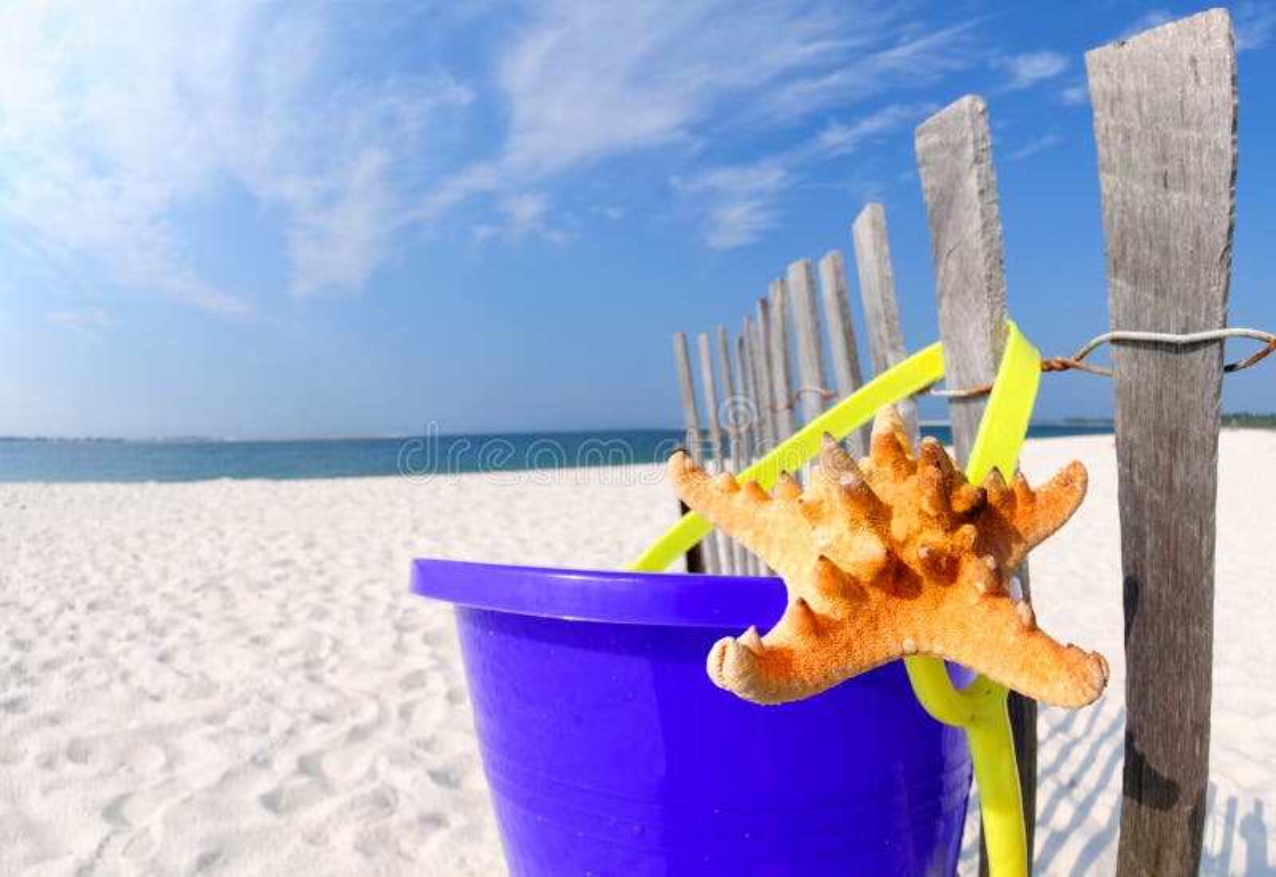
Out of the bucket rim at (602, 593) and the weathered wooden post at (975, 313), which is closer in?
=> bucket rim
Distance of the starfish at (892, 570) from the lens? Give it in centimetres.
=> 33.4
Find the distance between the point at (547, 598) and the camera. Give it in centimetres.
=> 42.1
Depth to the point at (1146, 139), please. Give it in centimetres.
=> 49.5
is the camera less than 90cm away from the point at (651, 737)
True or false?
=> True.
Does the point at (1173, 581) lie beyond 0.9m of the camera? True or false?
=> False.
